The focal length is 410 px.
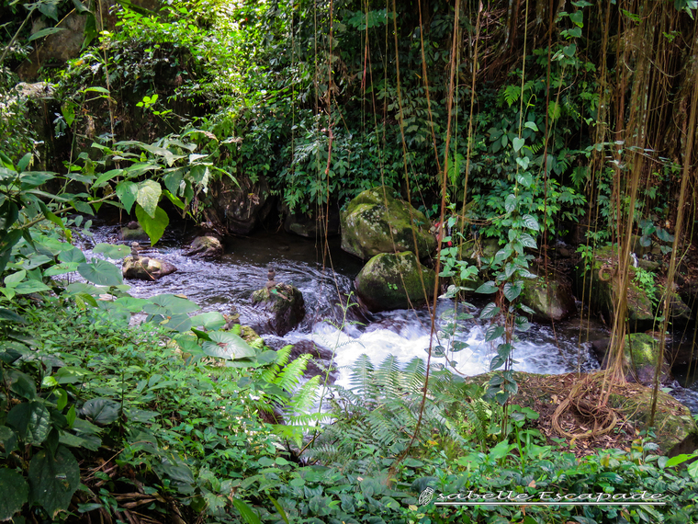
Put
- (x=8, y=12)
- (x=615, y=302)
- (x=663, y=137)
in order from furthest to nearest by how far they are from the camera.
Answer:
(x=8, y=12) → (x=663, y=137) → (x=615, y=302)

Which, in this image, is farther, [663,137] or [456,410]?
[663,137]

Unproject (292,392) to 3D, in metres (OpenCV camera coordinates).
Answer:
(-0.37, 0.85, 2.70)

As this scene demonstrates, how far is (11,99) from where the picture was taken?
411 cm

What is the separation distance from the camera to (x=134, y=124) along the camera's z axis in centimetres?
753

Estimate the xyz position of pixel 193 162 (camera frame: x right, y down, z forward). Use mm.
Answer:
(-360, -230, 947)

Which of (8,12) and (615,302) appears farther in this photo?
(8,12)

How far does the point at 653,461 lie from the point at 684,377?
3.05 metres

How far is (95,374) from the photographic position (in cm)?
147

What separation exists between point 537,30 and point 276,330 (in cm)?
495

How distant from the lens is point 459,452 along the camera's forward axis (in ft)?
6.93

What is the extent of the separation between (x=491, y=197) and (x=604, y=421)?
403 centimetres

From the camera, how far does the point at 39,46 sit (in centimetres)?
795

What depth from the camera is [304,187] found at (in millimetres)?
7172

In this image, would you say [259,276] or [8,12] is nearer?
[259,276]

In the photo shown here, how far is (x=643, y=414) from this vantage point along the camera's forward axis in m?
2.47

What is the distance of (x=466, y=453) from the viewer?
2.09 metres

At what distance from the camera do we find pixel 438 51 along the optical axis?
19.9 ft

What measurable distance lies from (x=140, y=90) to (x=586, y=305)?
816 centimetres

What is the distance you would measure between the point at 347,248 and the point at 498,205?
7.80ft

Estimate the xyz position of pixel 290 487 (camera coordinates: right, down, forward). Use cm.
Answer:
(-19, 75, 137)

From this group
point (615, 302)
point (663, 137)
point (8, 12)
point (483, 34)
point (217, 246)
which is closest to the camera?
point (615, 302)

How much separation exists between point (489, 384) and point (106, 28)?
31.2 ft
